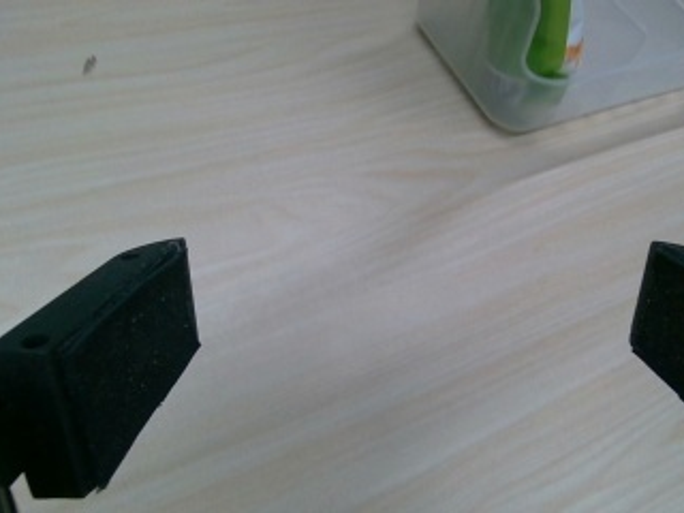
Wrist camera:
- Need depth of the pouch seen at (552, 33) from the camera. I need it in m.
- about 0.225 meters
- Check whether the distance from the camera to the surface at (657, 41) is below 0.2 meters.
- no
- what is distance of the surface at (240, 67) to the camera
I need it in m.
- about 0.299 meters
